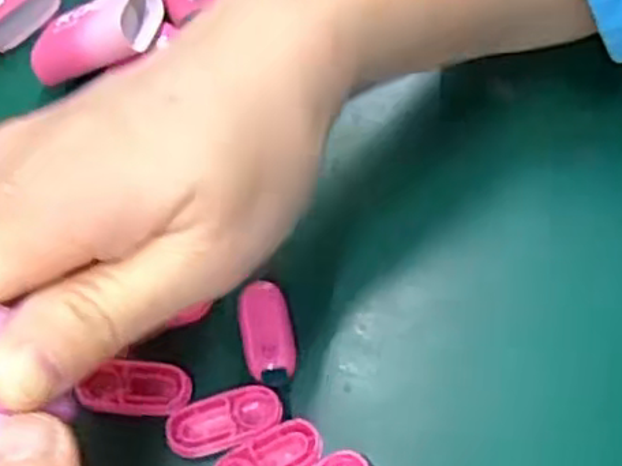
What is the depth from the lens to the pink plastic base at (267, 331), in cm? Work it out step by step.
Edge pixels: (256, 281), (272, 379)
Actual size across the view: about 3.1 cm
Size in pixels = sqrt((272 - 256)^2 + (379 - 281)^2) = 99 px
Focal length: about 830 px
Depth = focal length * actual size / size in pixels = 830 * 3.1 / 99 = 26.0 cm
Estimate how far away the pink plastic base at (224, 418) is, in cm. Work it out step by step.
Edge pixels: (166, 442), (282, 403)
Actual size across the view: about 3.6 cm
Size in pixels = sqrt((282 - 166)^2 + (442 - 403)^2) = 122 px
Depth = focal length * actual size / size in pixels = 830 * 3.6 / 122 = 24.5 cm
